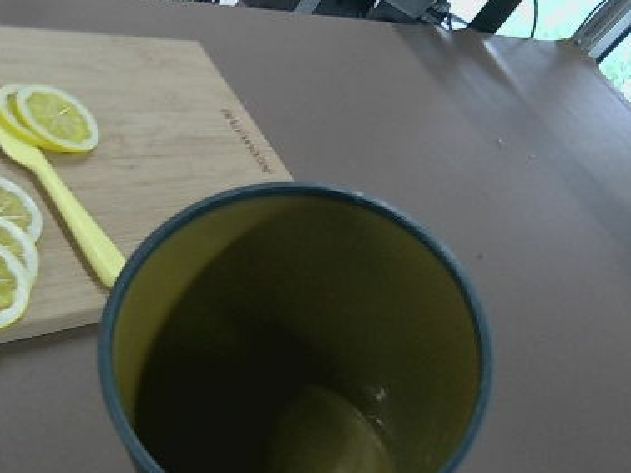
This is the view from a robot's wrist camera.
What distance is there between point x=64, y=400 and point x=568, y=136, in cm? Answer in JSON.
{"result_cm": 87.8}
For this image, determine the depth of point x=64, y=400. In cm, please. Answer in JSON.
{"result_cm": 39.7}
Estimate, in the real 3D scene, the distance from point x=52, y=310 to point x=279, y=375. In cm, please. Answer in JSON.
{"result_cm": 22.7}
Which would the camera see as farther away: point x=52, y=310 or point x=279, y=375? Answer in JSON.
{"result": "point x=52, y=310"}
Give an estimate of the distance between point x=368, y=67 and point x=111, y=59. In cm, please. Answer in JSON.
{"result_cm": 36.5}
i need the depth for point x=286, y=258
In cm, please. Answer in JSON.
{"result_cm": 19.1}
